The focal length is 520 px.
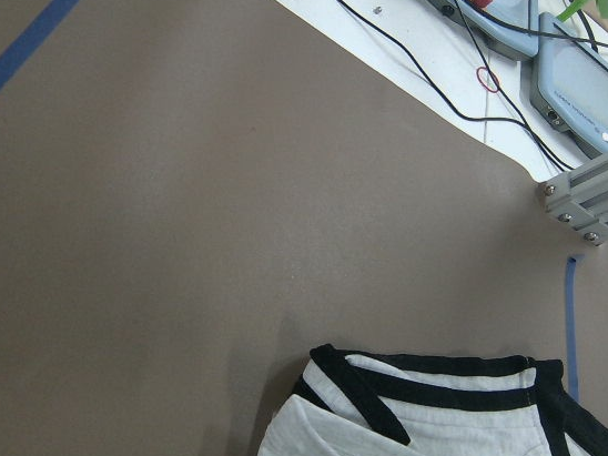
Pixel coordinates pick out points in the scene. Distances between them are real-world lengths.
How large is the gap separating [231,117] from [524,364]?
0.798 ft

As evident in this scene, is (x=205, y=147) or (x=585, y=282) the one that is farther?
(x=585, y=282)

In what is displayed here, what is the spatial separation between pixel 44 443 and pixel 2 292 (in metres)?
0.061

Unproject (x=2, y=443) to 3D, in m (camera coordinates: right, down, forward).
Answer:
(-0.109, 0.078, 0.183)

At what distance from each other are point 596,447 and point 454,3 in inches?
21.77

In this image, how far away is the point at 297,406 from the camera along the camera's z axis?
22.1 centimetres

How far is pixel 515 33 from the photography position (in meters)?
0.727

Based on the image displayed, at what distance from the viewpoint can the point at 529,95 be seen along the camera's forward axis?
73.9 centimetres

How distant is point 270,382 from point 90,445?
8.4cm

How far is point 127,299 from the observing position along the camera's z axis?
0.227 m

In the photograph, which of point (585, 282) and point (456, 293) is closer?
point (456, 293)

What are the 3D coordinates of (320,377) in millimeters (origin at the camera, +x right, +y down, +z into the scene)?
(8, 72, 247)

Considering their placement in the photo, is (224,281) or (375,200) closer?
(224,281)

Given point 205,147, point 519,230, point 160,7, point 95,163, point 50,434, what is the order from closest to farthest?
point 50,434
point 95,163
point 205,147
point 160,7
point 519,230

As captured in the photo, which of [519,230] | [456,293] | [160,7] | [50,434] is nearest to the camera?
[50,434]

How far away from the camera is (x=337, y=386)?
9.76 inches

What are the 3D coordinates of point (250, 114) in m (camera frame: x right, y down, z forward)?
(-0.032, -0.068, 0.309)

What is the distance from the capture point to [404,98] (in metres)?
0.397

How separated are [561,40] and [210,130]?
729mm

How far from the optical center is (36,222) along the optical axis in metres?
0.220

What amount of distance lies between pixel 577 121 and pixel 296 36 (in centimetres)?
52.4

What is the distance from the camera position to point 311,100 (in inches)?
13.44

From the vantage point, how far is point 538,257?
0.402m
